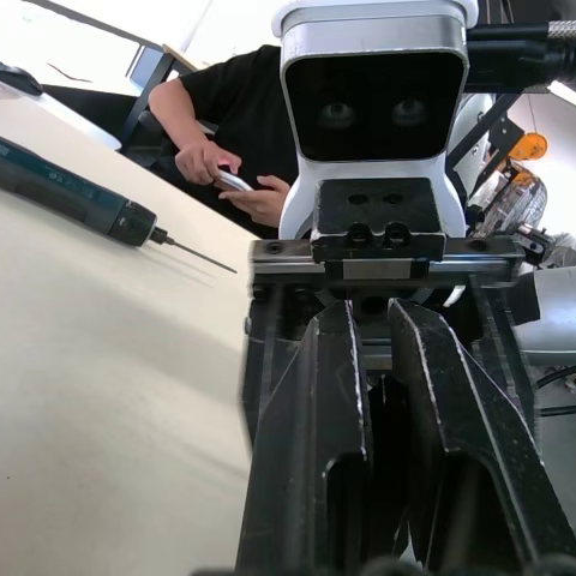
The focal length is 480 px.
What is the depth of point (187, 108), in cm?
105.6
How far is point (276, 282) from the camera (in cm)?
13.6
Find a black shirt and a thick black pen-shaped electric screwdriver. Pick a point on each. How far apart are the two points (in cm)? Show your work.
Black shirt: at (237, 109), depth ≈ 109.8 cm
Thick black pen-shaped electric screwdriver: at (52, 179), depth ≈ 40.1 cm
Offset across the image ≈ 31.4 cm
Depth offset = 109.8 - 40.1 = 69.7 cm
Total distance = √(offset across the image² + depth offset²) = √(31.4² + 69.7²) = 76.4 cm
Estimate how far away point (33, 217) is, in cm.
39.5
